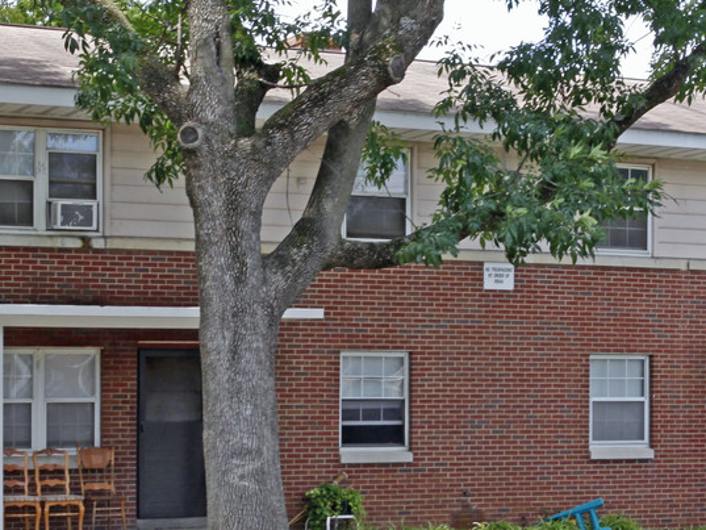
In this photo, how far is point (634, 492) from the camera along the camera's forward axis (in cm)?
2020

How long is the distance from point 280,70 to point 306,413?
5314mm

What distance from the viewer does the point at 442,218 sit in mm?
13276

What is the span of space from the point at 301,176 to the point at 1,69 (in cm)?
373

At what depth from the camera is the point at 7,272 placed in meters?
17.1

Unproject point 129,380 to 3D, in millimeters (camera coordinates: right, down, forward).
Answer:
(-2525, 1305, 17849)

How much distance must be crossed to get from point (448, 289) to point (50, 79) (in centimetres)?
556

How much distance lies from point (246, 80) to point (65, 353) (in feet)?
16.2

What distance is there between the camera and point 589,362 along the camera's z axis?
20.1 metres

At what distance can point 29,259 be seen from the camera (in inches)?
676

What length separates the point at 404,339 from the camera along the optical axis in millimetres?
19058

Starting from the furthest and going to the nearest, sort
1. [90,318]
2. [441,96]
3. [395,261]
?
1. [441,96]
2. [90,318]
3. [395,261]

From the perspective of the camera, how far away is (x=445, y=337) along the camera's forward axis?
19265mm

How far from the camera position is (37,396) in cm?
1748

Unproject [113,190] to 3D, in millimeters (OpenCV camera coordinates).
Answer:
(-2679, -839, 17651)

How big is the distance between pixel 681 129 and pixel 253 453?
9008 mm

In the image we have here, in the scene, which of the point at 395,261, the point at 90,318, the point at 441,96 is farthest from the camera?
the point at 441,96

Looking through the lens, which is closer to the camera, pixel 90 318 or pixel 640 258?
pixel 90 318

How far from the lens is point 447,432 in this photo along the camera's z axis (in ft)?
63.1

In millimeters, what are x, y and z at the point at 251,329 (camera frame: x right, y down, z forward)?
(-845, 536, 13177)

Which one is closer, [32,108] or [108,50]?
[108,50]

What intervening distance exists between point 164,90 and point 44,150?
13.9ft

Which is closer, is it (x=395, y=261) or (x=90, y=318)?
(x=395, y=261)
